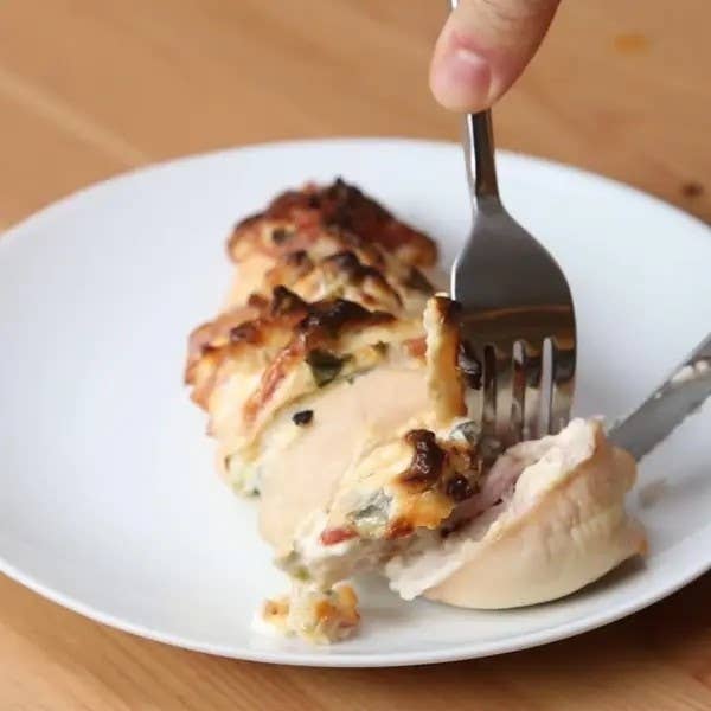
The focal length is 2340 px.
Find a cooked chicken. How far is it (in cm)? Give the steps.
Pixel: (385, 429)
Edges: (229, 241), (538, 600)
Span in pixels = sqrt((538 - 229)^2 + (600 - 241)^2) = 474 px
Real span ≈ 10.2 cm
Depth = focal length * real span / span in pixels = 2340 * 10.2 / 474 = 50.4 cm
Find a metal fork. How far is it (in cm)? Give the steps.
Pixel: (512, 312)
Edges: (476, 116), (533, 436)
Span in pixels = sqrt((533 - 476)^2 + (436 - 116)^2) = 325 px
Real span ≈ 7.3 cm
Depth = focal length * real span / span in pixels = 2340 * 7.3 / 325 = 52.6 cm
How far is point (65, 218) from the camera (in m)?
0.63
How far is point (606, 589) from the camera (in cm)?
49.3
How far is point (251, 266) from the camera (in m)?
0.59
